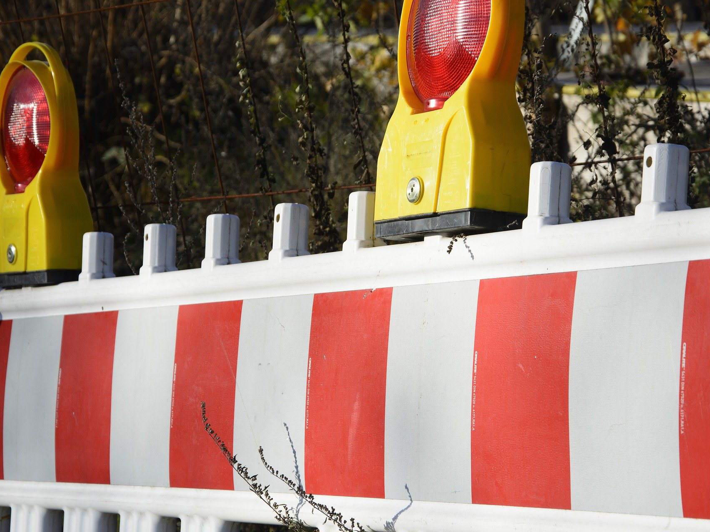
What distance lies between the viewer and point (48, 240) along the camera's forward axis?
5160 mm

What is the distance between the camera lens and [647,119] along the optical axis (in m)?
7.48

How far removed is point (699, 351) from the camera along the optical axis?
110 inches

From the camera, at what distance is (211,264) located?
4370 millimetres

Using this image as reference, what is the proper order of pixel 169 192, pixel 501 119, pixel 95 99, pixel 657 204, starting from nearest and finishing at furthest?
1. pixel 657 204
2. pixel 501 119
3. pixel 169 192
4. pixel 95 99

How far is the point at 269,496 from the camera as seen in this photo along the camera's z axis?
3883 mm

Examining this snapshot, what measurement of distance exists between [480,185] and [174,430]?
119 cm

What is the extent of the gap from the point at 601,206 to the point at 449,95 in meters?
1.90

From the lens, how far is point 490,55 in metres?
3.61

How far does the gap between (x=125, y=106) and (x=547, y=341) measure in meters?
3.53

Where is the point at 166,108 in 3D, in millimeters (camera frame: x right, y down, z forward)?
(-1393, -1167, 13356)

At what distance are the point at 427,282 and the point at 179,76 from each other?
32.2ft

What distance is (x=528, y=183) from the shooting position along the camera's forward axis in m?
3.67

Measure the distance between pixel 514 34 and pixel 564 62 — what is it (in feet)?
12.6

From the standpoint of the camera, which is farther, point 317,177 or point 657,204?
point 317,177

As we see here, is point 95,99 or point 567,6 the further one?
point 95,99

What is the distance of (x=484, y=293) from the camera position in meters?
3.40

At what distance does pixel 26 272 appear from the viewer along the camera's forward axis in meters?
5.20

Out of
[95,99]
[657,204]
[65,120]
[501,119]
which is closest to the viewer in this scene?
[657,204]

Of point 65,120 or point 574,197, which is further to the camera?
point 574,197

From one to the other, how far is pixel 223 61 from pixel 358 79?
1357 millimetres

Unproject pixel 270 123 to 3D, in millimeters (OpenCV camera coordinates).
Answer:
(-583, -982, 12380)

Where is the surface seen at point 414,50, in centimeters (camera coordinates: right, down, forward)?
(13, -47, 396)
